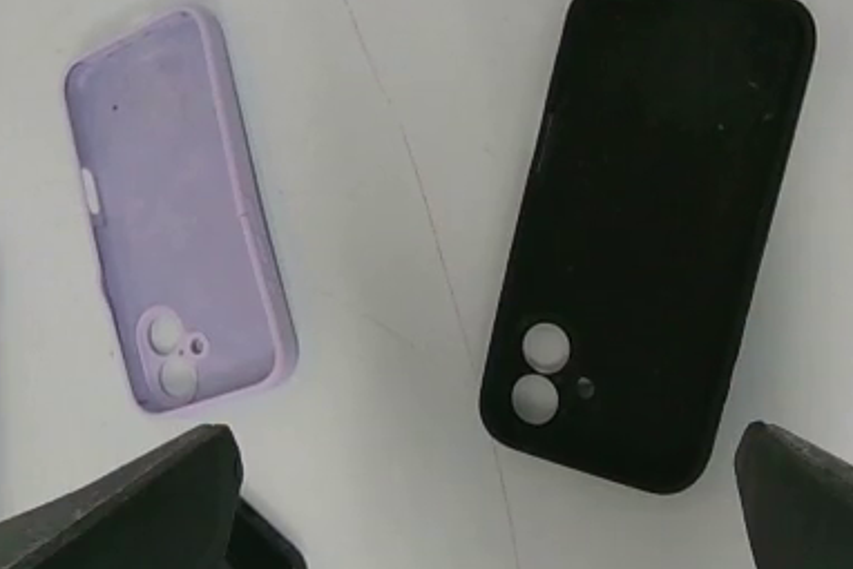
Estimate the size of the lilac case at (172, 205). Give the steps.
True span: about 15.1 cm
Opposite edges: (132, 35), (218, 393)
Span in the image = sqrt((218 - 132)^2 + (393 - 35)^2) = 368 px
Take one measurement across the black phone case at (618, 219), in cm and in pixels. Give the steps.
True span: about 7.6 cm
Opposite edges: (526, 196), (760, 254)
Span in the image = sqrt((760 - 526)^2 + (254 - 196)^2) = 241 px
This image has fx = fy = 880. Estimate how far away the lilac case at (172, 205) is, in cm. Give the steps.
Depth = focal length * true span / span in the image = 880 * 15.1 / 368 = 36.1 cm
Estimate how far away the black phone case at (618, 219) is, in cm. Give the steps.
Depth = focal length * true span / span in the image = 880 * 7.6 / 241 = 27.8 cm
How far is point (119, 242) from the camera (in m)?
0.36
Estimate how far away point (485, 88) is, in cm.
29.9
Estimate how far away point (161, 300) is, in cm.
35.6
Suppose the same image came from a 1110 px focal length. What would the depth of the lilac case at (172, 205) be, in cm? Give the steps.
Depth = focal length * true span / span in the image = 1110 * 15.1 / 368 = 45.5 cm
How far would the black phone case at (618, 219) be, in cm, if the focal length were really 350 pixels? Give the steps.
Depth = focal length * true span / span in the image = 350 * 7.6 / 241 = 11.0 cm
